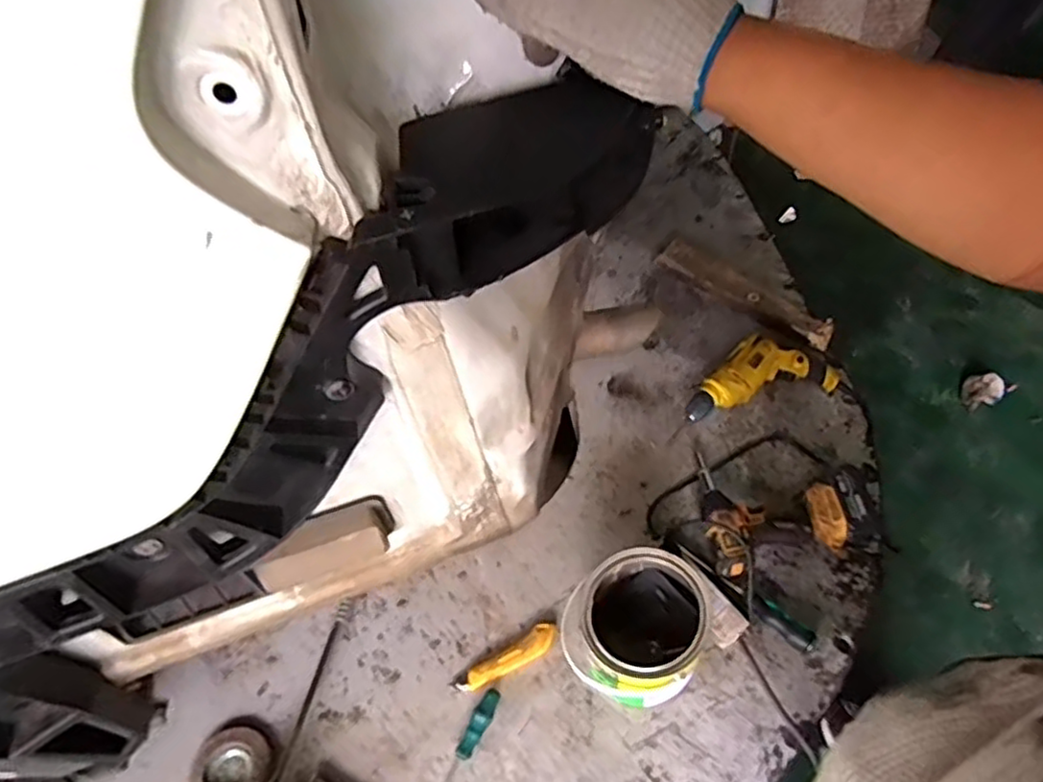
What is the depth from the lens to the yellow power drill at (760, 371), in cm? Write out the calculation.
Edges: (685, 407), (842, 374)
Real size across the line of sight ≈ 27.8 cm
Apparent size = sqrt((842 - 685)^2 + (407 - 374)^2) = 160 px
Focal length ≈ 690 px
Depth = focal length * real size / apparent size = 690 * 27.8 / 160 = 119.9 cm
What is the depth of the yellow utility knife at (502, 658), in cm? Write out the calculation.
Edges: (460, 691), (557, 628)
Real size across the line of sight ≈ 15.7 cm
Apparent size = sqrt((557 - 460)^2 + (691 - 628)^2) = 116 px
Depth = focal length * real size / apparent size = 690 * 15.7 / 116 = 93.4 cm
